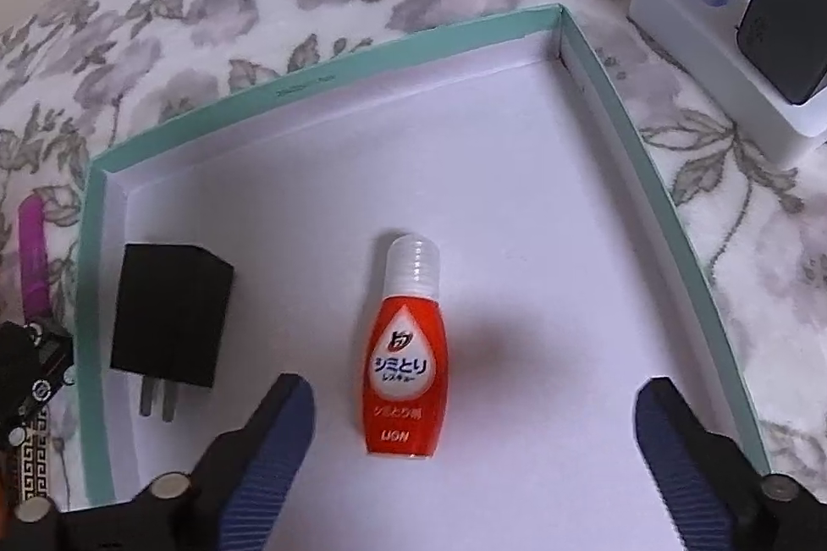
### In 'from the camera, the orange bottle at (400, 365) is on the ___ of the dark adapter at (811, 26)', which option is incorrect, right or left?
Right.

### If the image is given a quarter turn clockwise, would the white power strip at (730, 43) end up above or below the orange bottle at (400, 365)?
Below.

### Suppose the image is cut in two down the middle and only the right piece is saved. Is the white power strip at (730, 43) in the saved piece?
Yes.

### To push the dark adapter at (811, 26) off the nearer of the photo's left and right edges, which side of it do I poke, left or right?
Left.

